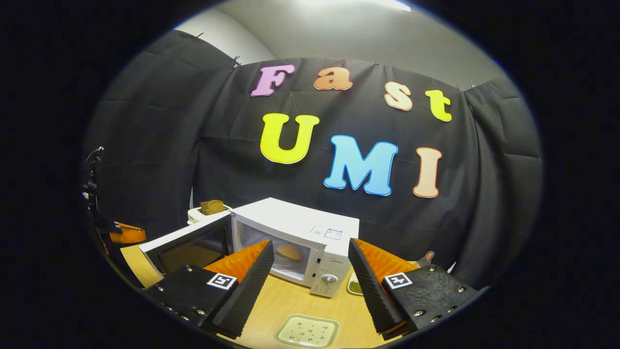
Determine whether the spot at pixel 236,217 is located at a distance greater than 80 centimeters from the camera.
Answer: No
How much farther away does the spot at pixel 227,162 sit than the spot at pixel 383,132?
Answer: Approximately 18 centimeters
The spot at pixel 328,136 to the spot at pixel 227,162, how far?
Answer: Approximately 65 centimeters
